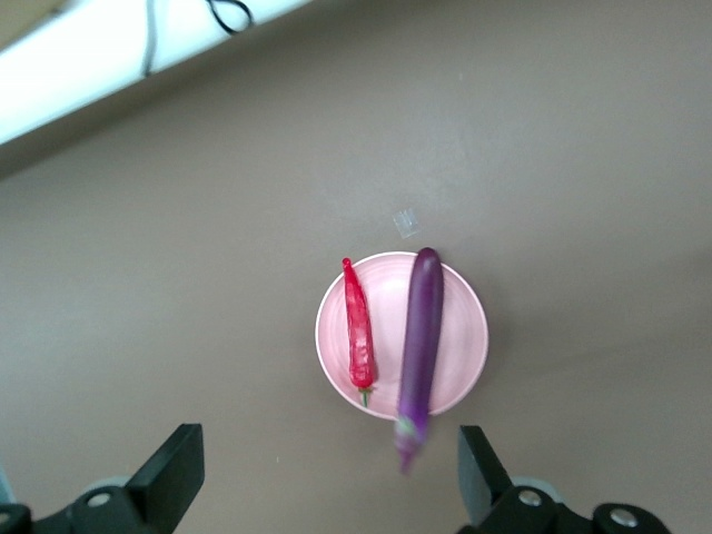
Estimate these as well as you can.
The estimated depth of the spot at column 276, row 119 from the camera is 51.1 centimetres.
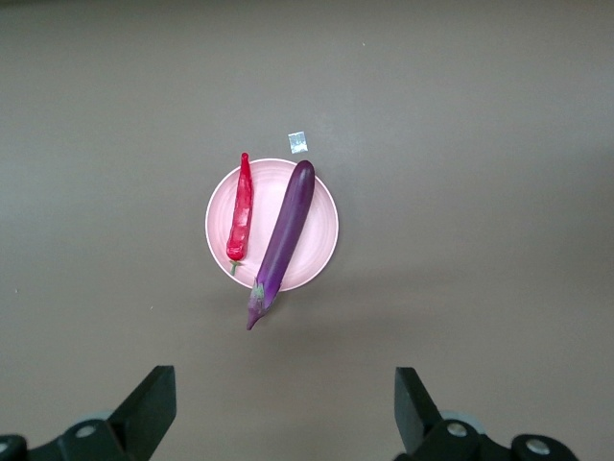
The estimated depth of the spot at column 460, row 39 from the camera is 54.1 centimetres.
